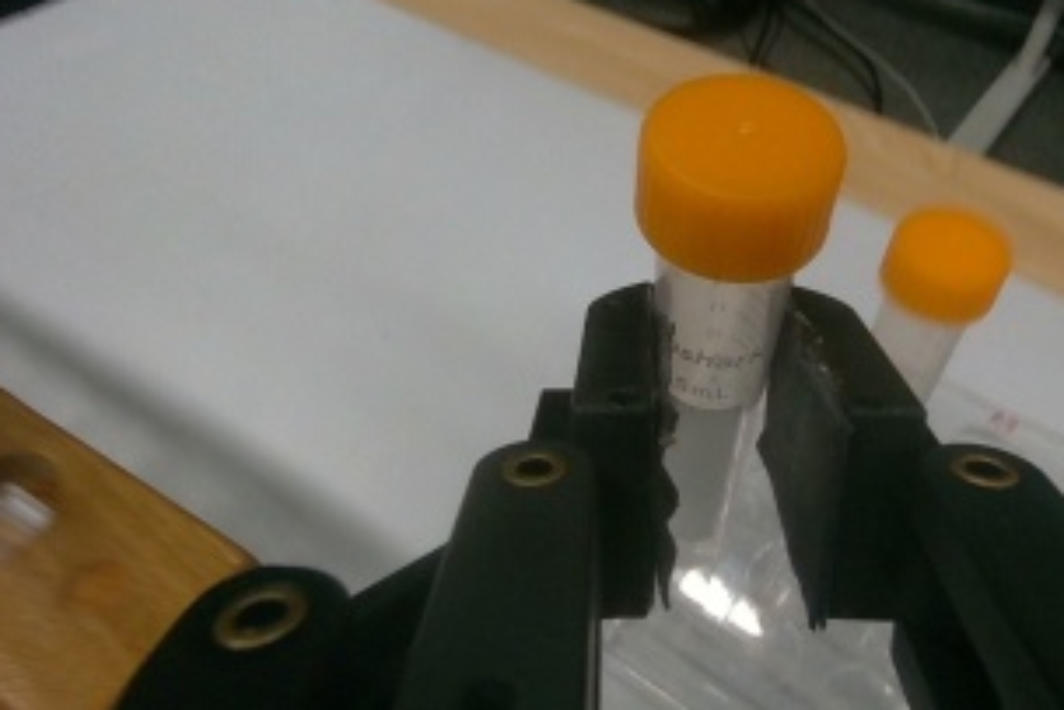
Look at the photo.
(1) If a marble started at the orange-capped tube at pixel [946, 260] and rolled straight toward the right edge of the photo, would it cross the photo's centre line?
A. no B. yes
Solution: A
(2) To lose sight of the orange cap at pixel [740, 138] as quickly as possible by panning, which way should the camera go, right or left?
A. left B. right
Solution: A
(3) If the photo were cut vertically halfway between the orange-capped tube and the orange cap at pixel [740, 138], would the orange cap at pixel [740, 138] be on the right or left piece?
A. left B. right
Solution: A
(4) Moving straight from the camera at a steady speed, which of the orange cap at pixel [740, 138] or the orange-capped tube would be reached later?
A. the orange cap B. the orange-capped tube
Solution: B
